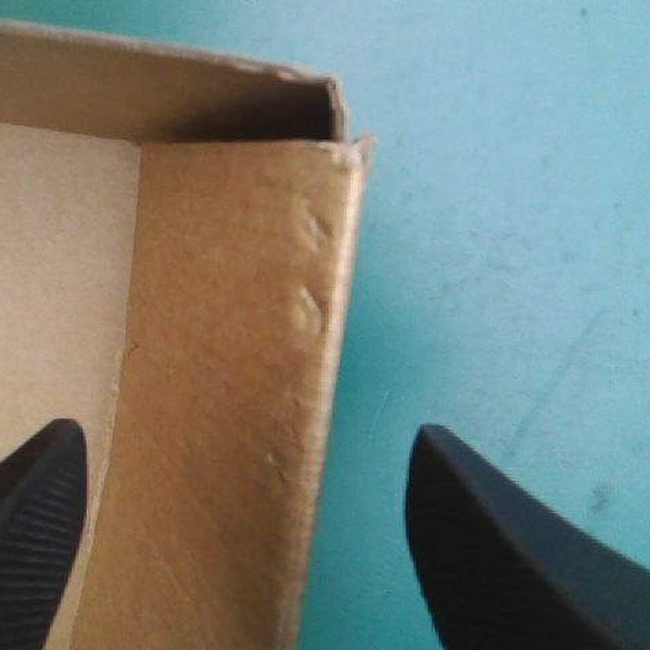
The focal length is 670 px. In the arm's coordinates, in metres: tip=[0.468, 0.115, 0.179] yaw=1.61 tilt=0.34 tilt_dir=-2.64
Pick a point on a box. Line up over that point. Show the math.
Box: pixel (95, 229)
Going straight down, the gripper lands at: (286, 377)
Gap right in the image ~ -0.055 m
Gap up in the image ~ 0.045 m
Image right, in the arm's axes = (cos(yaw), sin(yaw)) = (cos(1.61), sin(1.61)) = (-0.039, 0.999)
Image up, in the arm's axes = (-sin(yaw), cos(yaw)) = (-0.999, -0.039)
Move = gap right * image right + gap up * image up = -0.055 * (-0.039, 0.999) + 0.045 * (-0.999, -0.039) = (-0.043, -0.057) m
Goal = tip + move = (0.468, 0.115) + (-0.043, -0.057) = (0.425, 0.058) m
Distance to move = sqrt((-0.043)**2 + (-0.057)**2) = 0.071 m
Lined up before the move (within 0.02 m)? 0.071 >= 0.02, so no
